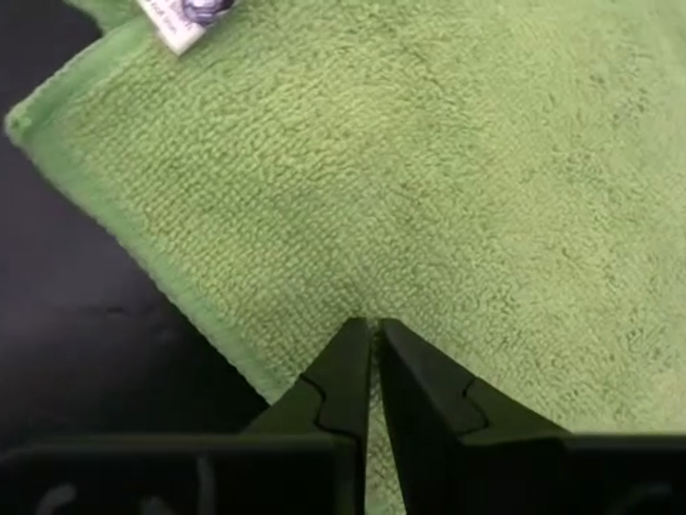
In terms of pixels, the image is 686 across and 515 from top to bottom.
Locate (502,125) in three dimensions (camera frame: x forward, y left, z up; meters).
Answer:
(0.117, -0.040, 0.033)

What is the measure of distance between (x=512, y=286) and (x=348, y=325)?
0.047 m

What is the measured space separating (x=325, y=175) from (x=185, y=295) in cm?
4.0

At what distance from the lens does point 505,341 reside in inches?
4.71

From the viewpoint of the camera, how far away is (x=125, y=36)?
0.090m

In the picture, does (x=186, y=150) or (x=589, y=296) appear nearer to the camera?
(x=186, y=150)

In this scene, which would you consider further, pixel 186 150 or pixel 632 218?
pixel 632 218

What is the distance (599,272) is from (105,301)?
0.124m

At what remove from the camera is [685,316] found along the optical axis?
0.136 m

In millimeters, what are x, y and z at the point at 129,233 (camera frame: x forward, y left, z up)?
(94, 44, 5)

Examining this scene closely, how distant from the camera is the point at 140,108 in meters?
0.092

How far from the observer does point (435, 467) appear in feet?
0.219

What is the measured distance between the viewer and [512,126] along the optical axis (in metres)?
0.118

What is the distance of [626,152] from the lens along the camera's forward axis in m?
0.128

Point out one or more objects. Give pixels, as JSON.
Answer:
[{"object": "white tag", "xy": [187, 17]}]

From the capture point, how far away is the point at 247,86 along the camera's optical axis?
97mm

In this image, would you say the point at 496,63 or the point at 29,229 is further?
the point at 496,63

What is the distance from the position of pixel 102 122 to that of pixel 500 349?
106 millimetres
